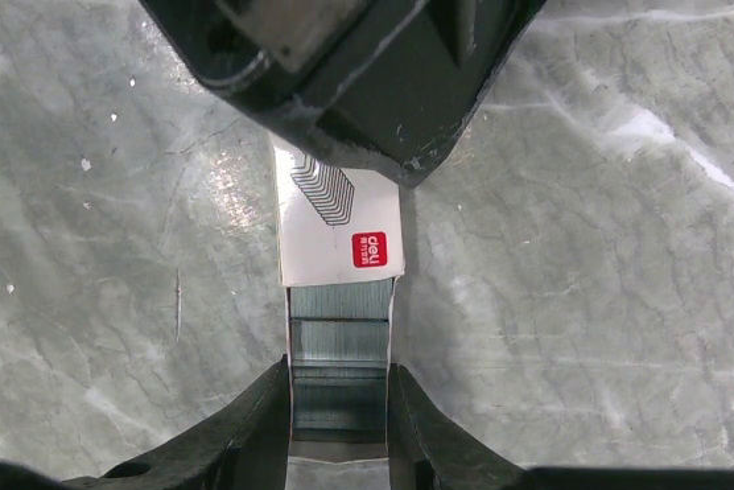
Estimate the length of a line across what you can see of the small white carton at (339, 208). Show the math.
Physical size ≈ 3.0 cm
Endpoints: (278, 213), (399, 204)
Size in pixels = √((399 − 278)² + (213 − 204)²) = 121 px
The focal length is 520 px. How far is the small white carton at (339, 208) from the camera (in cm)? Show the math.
Distance from the camera = focal length × physical size / size in pixels = 520 × 3.0 / 121 = 12.9 cm
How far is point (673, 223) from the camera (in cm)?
13.8
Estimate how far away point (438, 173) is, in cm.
13.9
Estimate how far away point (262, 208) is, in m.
0.144
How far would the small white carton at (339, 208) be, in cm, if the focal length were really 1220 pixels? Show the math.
Distance from the camera = focal length × physical size / size in pixels = 1220 × 3.0 / 121 = 30.2 cm
